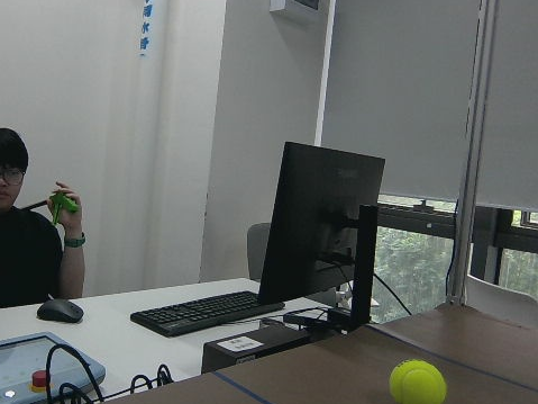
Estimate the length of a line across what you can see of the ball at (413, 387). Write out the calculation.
True size ~ 6.8 cm
Endpoints: (390, 387), (446, 387)
Size in pixels = 446 - 390 = 56 px
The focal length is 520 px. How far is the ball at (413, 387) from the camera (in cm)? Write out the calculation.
Depth = focal length * true size / size in pixels = 520 * 6.8 / 56 = 63.1 cm
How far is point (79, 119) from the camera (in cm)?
261.7
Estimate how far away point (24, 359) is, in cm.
89.6
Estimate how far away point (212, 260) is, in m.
2.486
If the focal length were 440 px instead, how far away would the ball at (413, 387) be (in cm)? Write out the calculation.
Depth = focal length * true size / size in pixels = 440 * 6.8 / 56 = 53.4 cm
